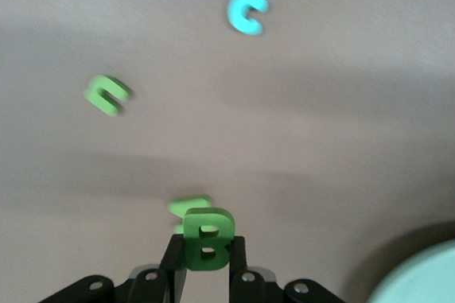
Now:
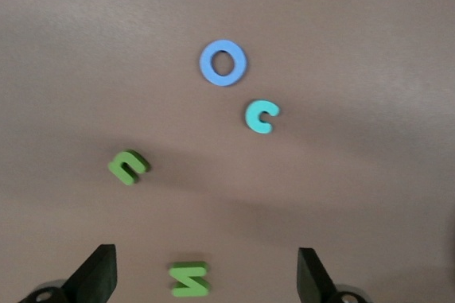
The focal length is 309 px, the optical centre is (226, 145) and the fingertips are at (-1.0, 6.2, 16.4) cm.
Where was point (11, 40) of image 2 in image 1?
out of view
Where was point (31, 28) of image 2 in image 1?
out of view
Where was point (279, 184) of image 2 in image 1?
[278, 94]
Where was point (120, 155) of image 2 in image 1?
[96, 80]
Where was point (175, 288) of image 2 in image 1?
[177, 225]
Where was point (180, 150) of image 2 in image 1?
[162, 67]
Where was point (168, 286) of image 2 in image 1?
[171, 224]
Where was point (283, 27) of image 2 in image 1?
out of view
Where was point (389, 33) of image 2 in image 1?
out of view
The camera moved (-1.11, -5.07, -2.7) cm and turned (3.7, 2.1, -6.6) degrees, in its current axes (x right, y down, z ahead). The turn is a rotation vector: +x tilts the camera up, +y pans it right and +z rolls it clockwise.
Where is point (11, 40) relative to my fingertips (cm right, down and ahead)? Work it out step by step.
Match in image 1: out of view, so can't triangulate
Depth ≈ 23.2 cm
Right of the camera ≈ -16.3 cm
Down from the camera ≈ -8.0 cm
Offset = (right, down, depth) − fingertips = (-16.3, -8.0, 23.2) − (-1.0, 6.2, 16.4) = (-15.3, -14.2, 6.8) cm
Between the fingers? no
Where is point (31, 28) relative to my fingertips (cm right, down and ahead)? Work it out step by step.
Match in image 1: out of view, so can't triangulate
Depth ≈ 23.0 cm
Right of the camera ≈ -14.7 cm
Down from the camera ≈ -8.8 cm
Offset = (right, down, depth) − fingertips = (-14.7, -8.8, 23.0) − (-1.0, 6.2, 16.4) = (-13.7, -15.0, 6.6) cm
Between the fingers? no
